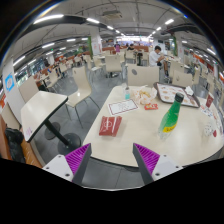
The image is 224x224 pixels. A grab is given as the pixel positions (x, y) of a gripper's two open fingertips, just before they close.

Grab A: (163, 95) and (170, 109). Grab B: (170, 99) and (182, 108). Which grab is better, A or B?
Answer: B

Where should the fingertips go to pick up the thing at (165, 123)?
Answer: [[170, 100], [184, 107]]

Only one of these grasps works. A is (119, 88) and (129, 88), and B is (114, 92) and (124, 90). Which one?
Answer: A

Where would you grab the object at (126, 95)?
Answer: [[121, 90], [129, 89]]

